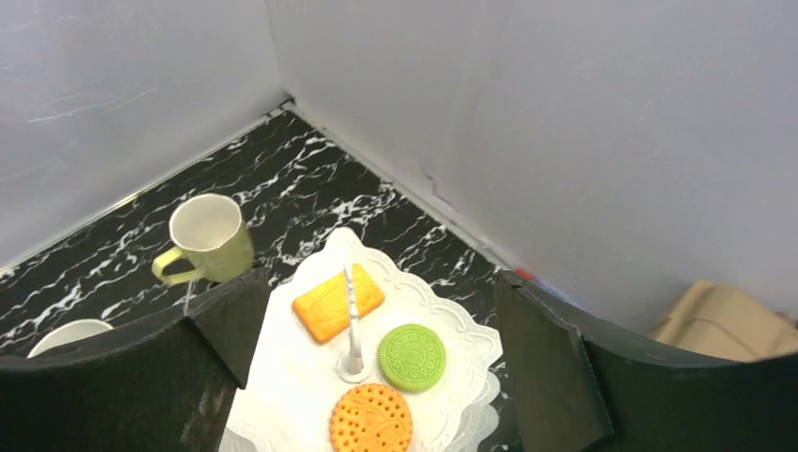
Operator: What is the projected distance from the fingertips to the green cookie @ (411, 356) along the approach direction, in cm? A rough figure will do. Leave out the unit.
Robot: 2
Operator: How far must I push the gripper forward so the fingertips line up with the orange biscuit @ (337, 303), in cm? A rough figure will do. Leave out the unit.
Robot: 6
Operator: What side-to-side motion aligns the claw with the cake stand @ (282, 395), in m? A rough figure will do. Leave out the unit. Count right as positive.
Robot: -0.06
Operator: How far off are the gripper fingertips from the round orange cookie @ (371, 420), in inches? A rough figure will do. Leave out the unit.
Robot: 5
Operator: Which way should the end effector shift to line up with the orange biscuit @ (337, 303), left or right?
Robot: left
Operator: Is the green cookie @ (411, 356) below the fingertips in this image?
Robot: Yes
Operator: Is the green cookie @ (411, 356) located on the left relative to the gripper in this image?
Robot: No
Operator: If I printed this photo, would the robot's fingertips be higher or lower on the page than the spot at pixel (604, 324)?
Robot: Higher
